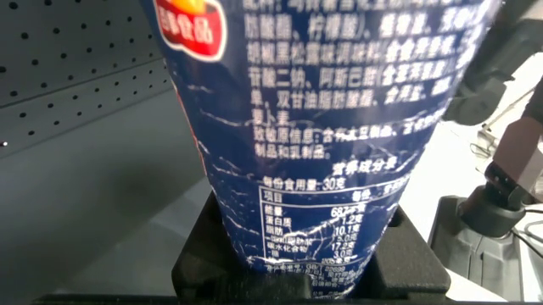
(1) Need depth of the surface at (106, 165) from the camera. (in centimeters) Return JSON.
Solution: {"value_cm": 30.6}
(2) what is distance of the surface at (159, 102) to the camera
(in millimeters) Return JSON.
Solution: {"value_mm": 399}
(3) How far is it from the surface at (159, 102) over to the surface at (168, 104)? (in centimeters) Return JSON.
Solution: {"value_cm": 1.3}
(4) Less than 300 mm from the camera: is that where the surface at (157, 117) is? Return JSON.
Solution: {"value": false}
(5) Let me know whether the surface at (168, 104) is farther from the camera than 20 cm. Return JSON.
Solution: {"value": true}
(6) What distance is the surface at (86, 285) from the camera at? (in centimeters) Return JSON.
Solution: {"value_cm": 22.5}
